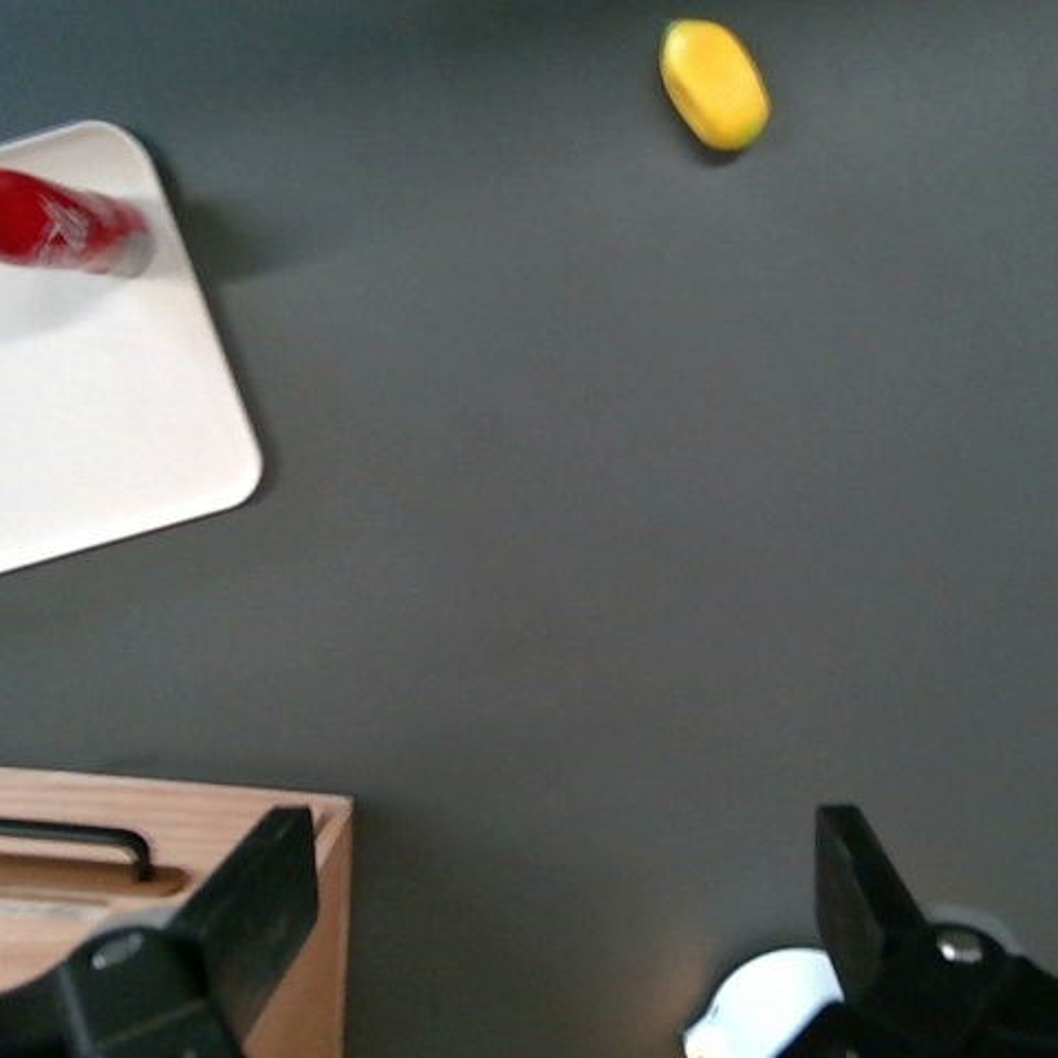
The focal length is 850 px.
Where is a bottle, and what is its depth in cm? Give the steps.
Pixel: (18, 219)
Opposite edges: (12, 263), (30, 175)
Apparent size = sqrt((30 - 12)^2 + (263 - 175)^2) = 90 px
Physical size ≈ 4.7 cm
Depth = focal length * physical size / apparent size = 850 * 4.7 / 90 = 44.4 cm
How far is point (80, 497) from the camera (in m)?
0.596
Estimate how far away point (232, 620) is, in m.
0.622
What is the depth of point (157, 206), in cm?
54.9
